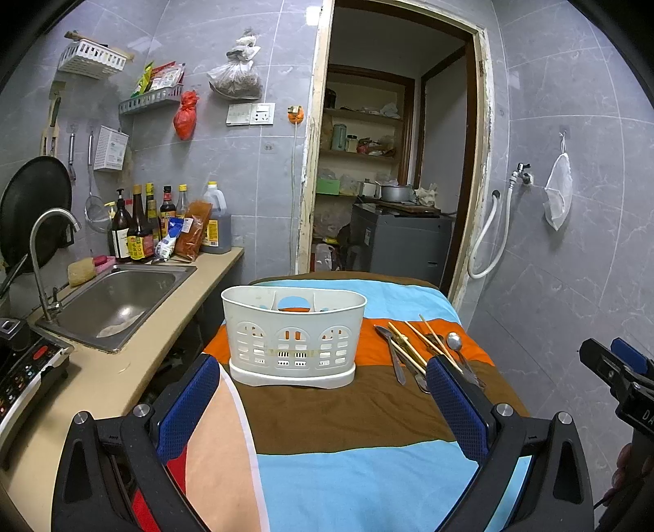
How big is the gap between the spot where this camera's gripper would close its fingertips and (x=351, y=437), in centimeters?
19.9

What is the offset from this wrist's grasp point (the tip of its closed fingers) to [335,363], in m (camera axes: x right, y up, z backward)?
(0.017, -0.071, -0.201)

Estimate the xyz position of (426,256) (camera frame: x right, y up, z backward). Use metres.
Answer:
(0.602, 0.167, -1.385)

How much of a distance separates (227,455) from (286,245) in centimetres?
79.4

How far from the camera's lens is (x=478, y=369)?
382 mm

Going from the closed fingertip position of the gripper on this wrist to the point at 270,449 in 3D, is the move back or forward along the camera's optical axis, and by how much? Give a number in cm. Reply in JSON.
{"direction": "forward", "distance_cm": 10.7}

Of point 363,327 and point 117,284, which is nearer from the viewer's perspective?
point 363,327

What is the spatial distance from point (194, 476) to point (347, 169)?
2289 mm

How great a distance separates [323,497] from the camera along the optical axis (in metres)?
0.185

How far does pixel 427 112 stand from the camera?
60.99 inches

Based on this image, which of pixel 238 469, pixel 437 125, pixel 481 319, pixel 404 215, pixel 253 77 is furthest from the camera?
pixel 437 125

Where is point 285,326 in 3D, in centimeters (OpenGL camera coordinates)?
(-4.5, -5.0, -29.8)

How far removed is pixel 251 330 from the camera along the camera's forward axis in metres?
0.302

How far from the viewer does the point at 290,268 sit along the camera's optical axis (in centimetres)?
97.5

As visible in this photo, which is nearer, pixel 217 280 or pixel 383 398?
pixel 383 398

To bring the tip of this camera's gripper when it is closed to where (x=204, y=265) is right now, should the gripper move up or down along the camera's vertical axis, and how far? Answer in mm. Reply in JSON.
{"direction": "up", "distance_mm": 95}

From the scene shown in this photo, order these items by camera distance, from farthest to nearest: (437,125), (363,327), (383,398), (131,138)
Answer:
1. (437,125)
2. (131,138)
3. (363,327)
4. (383,398)

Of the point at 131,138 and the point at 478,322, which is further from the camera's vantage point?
the point at 478,322

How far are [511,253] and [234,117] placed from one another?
3.924ft

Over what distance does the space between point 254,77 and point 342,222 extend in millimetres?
1620

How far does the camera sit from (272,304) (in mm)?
355

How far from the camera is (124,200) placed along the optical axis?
0.640m

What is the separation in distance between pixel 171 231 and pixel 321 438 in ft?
2.685

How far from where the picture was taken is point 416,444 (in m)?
0.245

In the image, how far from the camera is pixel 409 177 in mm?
1952

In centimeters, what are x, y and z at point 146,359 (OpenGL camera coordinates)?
(-29.5, -12.4, -33.2)

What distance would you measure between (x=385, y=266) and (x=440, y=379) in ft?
4.338
